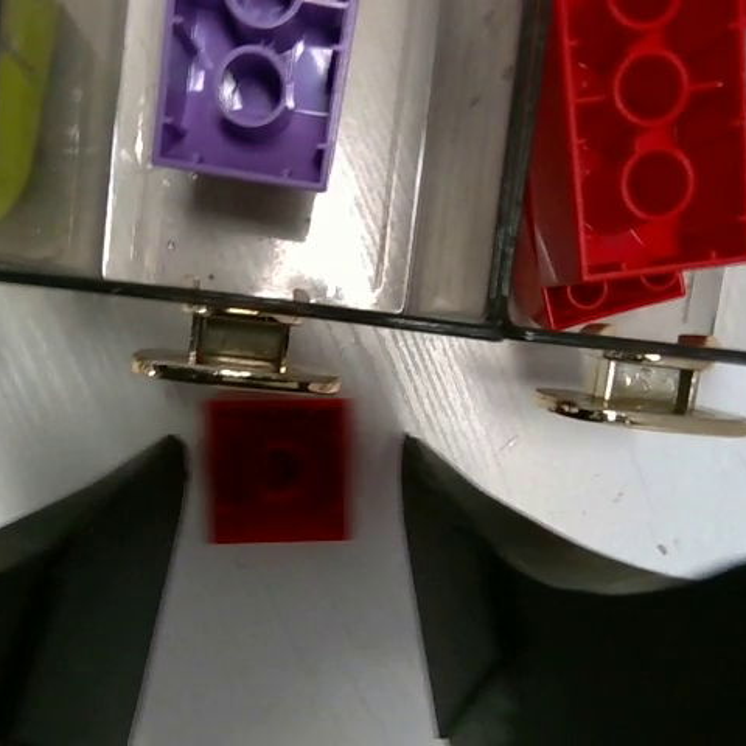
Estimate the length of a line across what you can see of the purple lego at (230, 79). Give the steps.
Real size: about 3.0 cm
Edge pixels: (163, 70), (343, 96)
Size in the image = sqrt((343 - 163)^2 + (96 - 70)^2) = 182 px
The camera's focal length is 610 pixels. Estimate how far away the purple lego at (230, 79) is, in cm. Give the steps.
Depth = focal length * real size / size in the image = 610 * 3.0 / 182 = 10.1 cm
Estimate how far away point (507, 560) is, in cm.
7.6
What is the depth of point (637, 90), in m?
0.114
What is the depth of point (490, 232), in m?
0.097
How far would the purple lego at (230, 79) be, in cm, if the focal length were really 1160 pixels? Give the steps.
Depth = focal length * real size / size in the image = 1160 * 3.0 / 182 = 19.1 cm
